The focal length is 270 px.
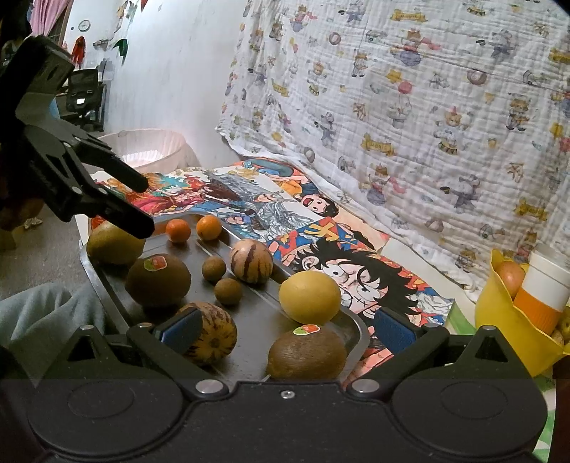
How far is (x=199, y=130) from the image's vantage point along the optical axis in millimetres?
942

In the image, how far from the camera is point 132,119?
158.8cm

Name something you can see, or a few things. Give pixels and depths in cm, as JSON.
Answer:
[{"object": "striped melon", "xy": [214, 338], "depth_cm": 18.4}, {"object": "dark metal tray", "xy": [93, 270], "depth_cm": 22.6}, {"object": "yellow lemon", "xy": [309, 297], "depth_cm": 25.3}, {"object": "yellow bowl", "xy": [499, 313], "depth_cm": 24.9}, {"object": "stickered kiwi", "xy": [307, 350], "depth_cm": 19.3}]

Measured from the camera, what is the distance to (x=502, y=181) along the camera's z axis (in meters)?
0.321

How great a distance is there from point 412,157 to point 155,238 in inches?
17.21

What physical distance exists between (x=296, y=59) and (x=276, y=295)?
56.4 cm

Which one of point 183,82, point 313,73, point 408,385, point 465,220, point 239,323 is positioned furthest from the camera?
point 183,82

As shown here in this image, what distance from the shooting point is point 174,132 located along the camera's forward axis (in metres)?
1.025

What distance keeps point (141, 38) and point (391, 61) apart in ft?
6.677

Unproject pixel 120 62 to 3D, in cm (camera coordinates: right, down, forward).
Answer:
(-171.5, -188.2, 183.3)

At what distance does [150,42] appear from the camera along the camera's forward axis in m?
1.217

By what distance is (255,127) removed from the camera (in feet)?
2.225

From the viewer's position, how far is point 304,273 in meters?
0.272

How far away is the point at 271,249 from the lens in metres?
0.372

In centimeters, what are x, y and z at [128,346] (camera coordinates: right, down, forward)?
(-5.4, 3.4, 7.4)

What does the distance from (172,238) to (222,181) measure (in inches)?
8.82

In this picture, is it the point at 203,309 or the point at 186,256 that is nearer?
the point at 203,309
